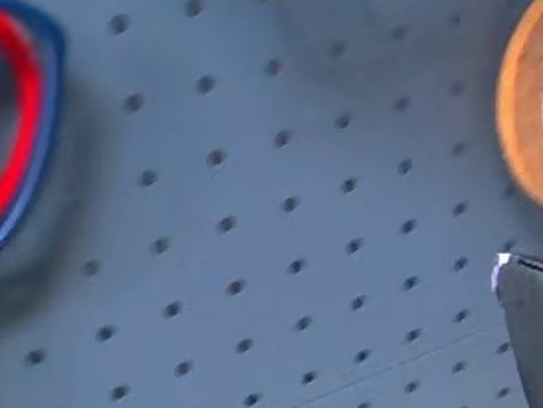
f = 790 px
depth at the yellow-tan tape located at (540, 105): 0.290m
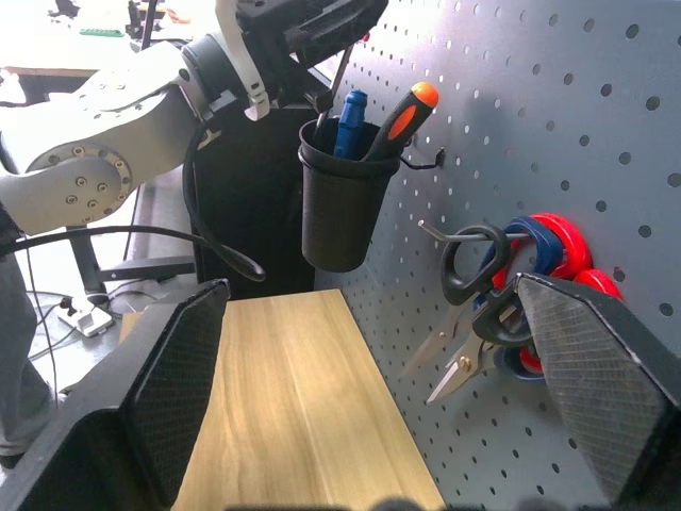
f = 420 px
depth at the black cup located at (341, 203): 0.335m
